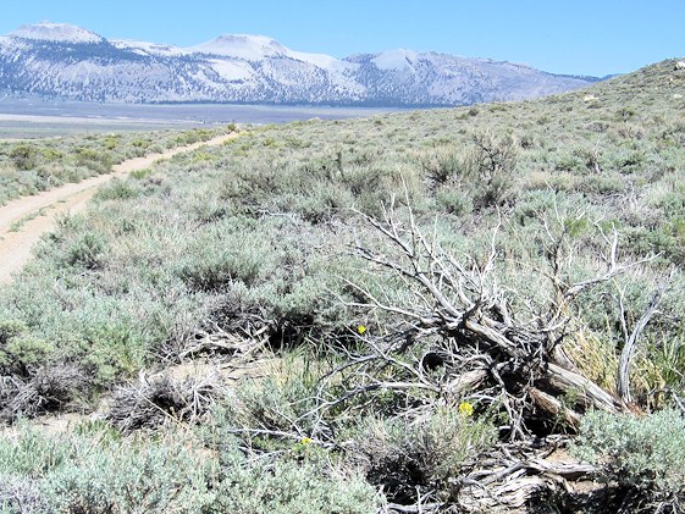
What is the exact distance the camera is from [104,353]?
5766 mm

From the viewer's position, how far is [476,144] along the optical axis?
15764mm

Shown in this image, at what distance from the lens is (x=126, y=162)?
104 feet

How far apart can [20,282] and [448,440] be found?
6.53 m

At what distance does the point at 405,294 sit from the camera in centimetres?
560

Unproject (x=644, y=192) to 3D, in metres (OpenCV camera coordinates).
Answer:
(4.46, -0.96, 10.84)

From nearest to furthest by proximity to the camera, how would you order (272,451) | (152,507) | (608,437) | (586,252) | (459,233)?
(152,507) < (608,437) < (272,451) < (586,252) < (459,233)

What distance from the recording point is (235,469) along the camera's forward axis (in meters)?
3.10

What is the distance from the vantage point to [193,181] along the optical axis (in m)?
18.8

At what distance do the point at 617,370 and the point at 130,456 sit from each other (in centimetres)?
275

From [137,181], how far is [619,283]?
17.4 metres

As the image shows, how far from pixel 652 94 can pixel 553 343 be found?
4118 centimetres

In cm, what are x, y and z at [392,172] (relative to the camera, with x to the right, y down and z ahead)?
(90, -146, 1328)

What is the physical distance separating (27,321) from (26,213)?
1245 centimetres

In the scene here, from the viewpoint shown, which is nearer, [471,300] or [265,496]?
[265,496]

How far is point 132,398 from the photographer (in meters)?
5.22

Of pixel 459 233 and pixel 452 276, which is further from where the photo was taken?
pixel 459 233

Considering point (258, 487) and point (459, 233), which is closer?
point (258, 487)

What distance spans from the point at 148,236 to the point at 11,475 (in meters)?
7.05

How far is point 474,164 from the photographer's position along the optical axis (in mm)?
13644

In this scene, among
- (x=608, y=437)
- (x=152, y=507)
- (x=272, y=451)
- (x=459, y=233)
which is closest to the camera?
(x=152, y=507)

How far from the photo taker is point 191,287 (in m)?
7.70

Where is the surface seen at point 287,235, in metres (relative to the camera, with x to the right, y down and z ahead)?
(-0.66, -0.26, 9.36)
